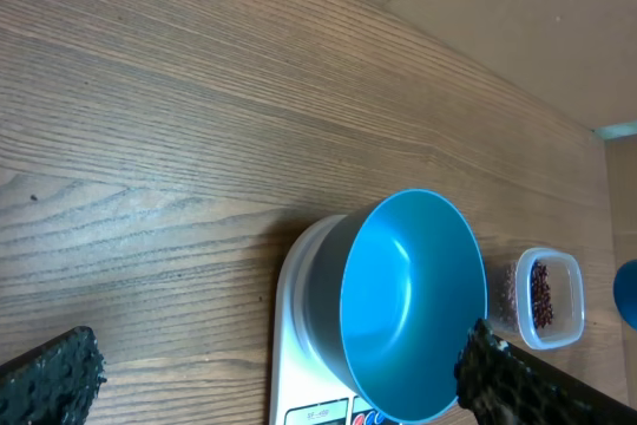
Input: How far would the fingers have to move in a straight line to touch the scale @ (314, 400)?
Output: 25 cm
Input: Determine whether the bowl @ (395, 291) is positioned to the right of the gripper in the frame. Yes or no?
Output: Yes
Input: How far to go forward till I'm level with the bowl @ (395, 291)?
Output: 23 cm
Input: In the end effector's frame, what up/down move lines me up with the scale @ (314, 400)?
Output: 21 cm down
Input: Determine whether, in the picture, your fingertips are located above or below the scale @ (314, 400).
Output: Above
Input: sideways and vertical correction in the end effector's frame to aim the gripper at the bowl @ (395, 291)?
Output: 10 cm right / 16 cm down
